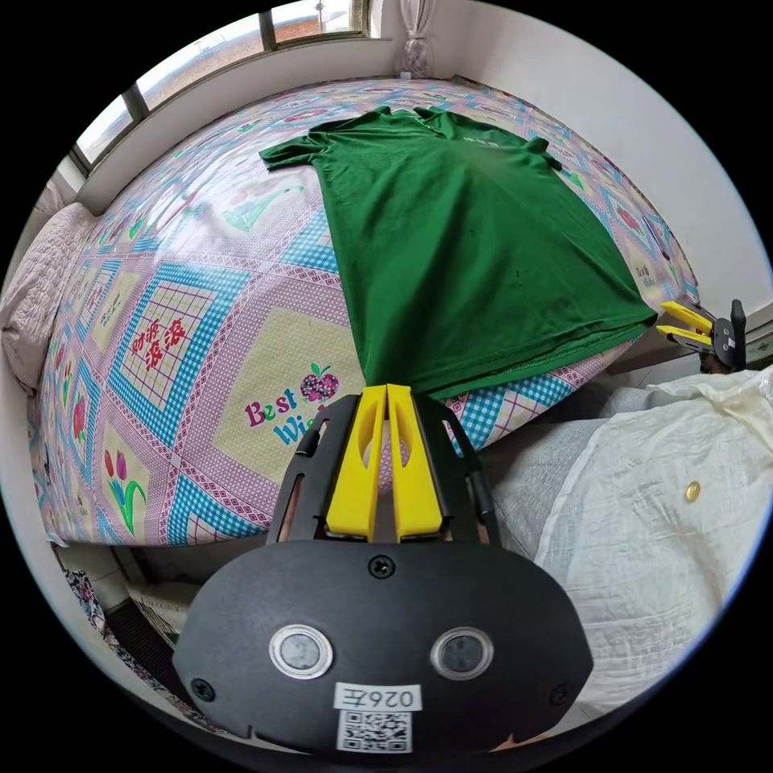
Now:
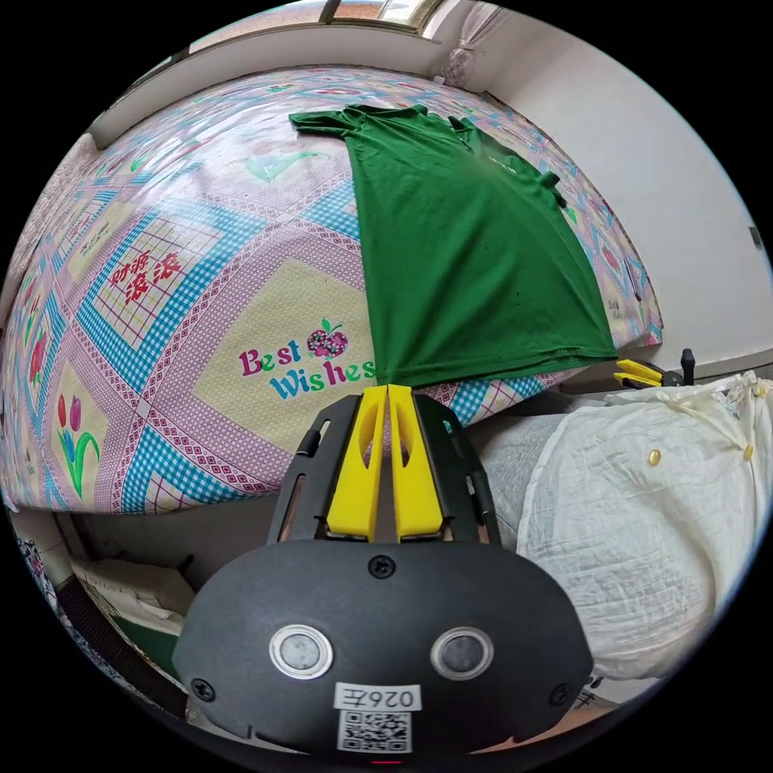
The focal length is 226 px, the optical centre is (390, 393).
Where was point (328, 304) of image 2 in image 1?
[314, 347]
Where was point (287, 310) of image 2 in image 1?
[278, 360]
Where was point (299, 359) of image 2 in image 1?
[296, 406]
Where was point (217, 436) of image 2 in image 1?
[236, 482]
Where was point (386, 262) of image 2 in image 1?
[368, 289]
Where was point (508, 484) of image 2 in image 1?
[531, 510]
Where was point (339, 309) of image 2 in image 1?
[325, 350]
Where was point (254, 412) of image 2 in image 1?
[264, 459]
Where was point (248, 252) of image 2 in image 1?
[238, 308]
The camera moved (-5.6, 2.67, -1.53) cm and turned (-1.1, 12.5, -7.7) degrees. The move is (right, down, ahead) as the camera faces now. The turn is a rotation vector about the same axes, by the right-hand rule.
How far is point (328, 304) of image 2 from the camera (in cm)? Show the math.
In image 1: (314, 347)
Lens distortion: small
Without the rotation = (314, 347) rotated by (1.1, -12.5, 7.7) degrees = (262, 323)
Disparity in x = 262 − 328 = -66 px
Pixels from centre = 262 − 390 = -128 px
Depth = (focal length × move right − pixels from centre × move ahead) ÷ disparity = (226 × (-5.6) − (-128) × (-1.53)) ÷ (-66) = (-1265.6 − 195.84) ÷ (-66) = -1461.44 ÷ (-66) = 22.1 cm
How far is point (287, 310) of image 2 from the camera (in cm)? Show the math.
In image 1: (278, 360)
Lens distortion: too large to triangulate
Depth ≈ 21.3 cm
